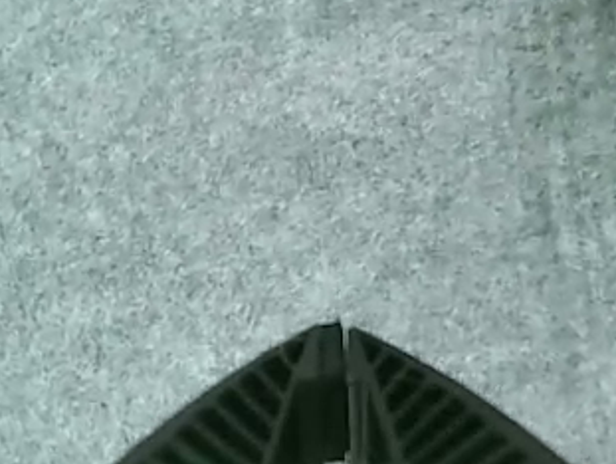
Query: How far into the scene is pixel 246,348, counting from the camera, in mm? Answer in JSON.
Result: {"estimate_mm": 271}
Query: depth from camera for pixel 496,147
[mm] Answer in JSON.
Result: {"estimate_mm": 237}
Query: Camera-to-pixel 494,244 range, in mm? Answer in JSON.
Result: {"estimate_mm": 240}
